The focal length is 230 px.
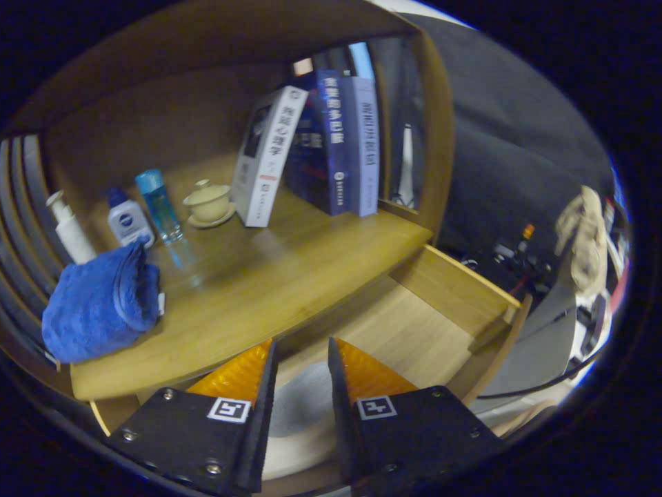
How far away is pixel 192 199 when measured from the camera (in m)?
0.298

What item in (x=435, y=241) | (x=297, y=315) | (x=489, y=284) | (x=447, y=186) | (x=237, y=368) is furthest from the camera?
(x=435, y=241)

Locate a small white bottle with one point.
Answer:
(128, 219)

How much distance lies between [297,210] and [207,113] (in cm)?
28.3

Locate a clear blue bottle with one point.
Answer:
(159, 206)

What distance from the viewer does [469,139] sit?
0.693 metres

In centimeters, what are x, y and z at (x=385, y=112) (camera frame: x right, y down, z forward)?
(8.6, -22.3, 26.3)

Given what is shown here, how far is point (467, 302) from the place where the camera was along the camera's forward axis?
0.264 meters

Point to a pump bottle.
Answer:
[69, 231]

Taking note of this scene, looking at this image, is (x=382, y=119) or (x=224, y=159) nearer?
(x=382, y=119)

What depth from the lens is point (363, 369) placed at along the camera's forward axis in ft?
0.314

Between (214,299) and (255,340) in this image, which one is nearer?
(255,340)

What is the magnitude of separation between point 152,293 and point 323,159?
0.960ft

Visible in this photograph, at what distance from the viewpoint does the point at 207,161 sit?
13.84 inches

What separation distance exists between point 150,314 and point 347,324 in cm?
25.1

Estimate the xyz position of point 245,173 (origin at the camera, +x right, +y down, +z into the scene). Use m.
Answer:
(-0.131, -0.138, 0.322)

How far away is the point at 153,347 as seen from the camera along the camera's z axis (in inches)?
5.61

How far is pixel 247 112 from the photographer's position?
1.140ft

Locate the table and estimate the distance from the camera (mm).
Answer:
[271, 290], 218 mm

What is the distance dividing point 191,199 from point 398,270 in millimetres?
360

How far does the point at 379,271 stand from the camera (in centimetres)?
24.3
